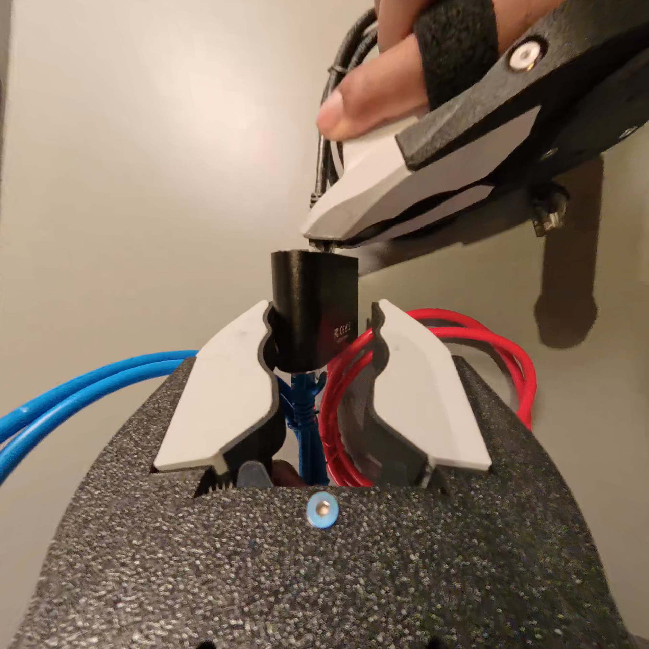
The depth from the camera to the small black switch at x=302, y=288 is 11 cm.
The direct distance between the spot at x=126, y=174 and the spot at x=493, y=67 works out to 22 cm.
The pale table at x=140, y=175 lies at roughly 19 cm from the camera.
